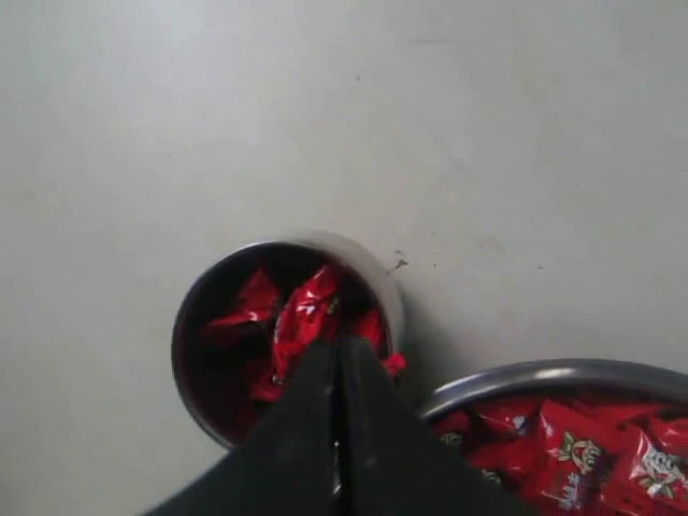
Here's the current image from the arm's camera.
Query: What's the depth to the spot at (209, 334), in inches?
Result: roughly 6.9in
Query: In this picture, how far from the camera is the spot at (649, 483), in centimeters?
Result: roughly 18.9cm
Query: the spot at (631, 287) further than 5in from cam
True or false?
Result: true
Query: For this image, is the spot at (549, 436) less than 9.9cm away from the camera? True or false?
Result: false
